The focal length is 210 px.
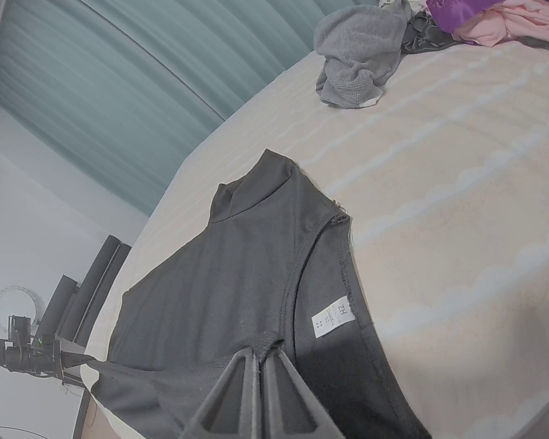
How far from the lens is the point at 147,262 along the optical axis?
56.0 centimetres

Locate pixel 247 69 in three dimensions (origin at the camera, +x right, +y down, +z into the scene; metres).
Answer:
(-0.162, -1.008, 1.281)

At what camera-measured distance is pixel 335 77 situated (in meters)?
0.288

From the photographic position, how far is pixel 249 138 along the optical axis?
1.925 ft

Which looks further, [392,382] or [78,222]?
[78,222]

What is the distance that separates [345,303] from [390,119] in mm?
225

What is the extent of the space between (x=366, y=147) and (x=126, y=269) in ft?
3.001

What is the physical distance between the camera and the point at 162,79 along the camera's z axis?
50.95 inches

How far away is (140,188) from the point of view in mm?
2101

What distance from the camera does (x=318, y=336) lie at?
13.7cm

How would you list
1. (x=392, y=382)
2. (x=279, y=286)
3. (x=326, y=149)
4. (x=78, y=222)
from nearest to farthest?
(x=392, y=382), (x=279, y=286), (x=326, y=149), (x=78, y=222)

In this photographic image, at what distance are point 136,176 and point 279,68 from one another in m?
1.719

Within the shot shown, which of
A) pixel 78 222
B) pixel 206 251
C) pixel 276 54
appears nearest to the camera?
pixel 206 251

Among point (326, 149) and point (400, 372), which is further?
point (326, 149)

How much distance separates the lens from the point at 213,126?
1.581m

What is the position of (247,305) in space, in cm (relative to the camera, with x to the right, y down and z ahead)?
(-2.6, 8.6, 20.2)

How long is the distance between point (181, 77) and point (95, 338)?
1.638m

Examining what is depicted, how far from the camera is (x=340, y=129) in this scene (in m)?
0.296

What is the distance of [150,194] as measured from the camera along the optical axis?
7.123 ft

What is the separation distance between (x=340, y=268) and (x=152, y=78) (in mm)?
1821

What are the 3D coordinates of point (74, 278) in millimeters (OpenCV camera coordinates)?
(-2037, 559, 1574)

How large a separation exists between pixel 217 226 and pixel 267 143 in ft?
0.726

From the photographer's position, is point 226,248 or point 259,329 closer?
point 259,329
